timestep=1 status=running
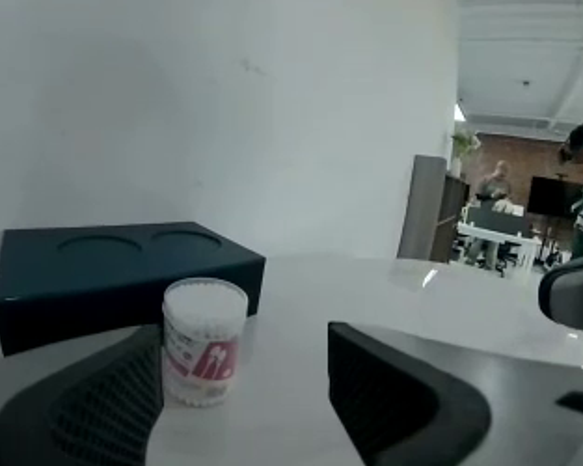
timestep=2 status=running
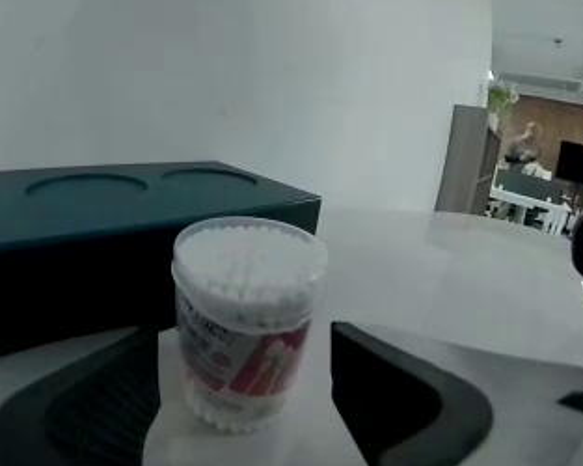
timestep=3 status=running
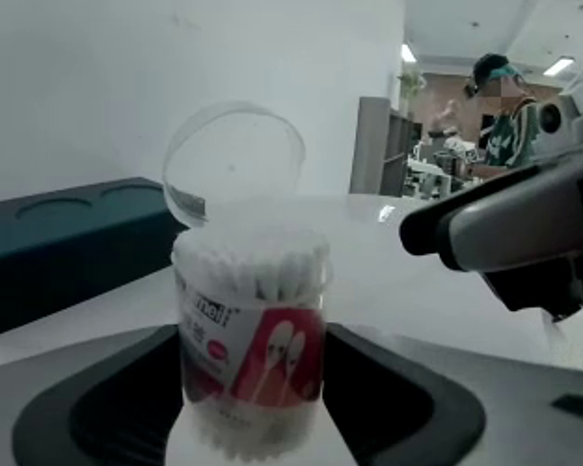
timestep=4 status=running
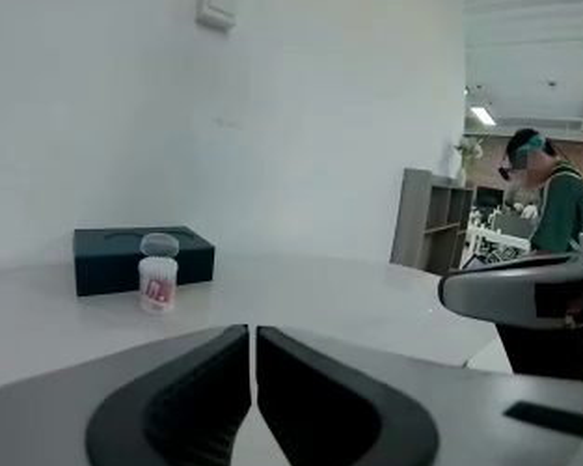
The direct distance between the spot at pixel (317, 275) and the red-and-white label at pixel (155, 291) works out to 38.9 cm.
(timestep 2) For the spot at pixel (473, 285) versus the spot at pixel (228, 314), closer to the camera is the spot at pixel (228, 314).
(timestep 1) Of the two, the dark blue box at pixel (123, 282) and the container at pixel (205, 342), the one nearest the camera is the container.
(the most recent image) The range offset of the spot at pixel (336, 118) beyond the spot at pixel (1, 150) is 55.0 cm.
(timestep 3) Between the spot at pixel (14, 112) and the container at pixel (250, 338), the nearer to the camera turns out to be the container at pixel (250, 338).
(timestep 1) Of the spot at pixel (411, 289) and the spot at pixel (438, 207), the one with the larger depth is the spot at pixel (438, 207).
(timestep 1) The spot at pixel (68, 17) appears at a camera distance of 18.3 cm.
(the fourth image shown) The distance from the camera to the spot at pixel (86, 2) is 33.2 cm.
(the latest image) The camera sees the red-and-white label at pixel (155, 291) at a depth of 36.9 cm.
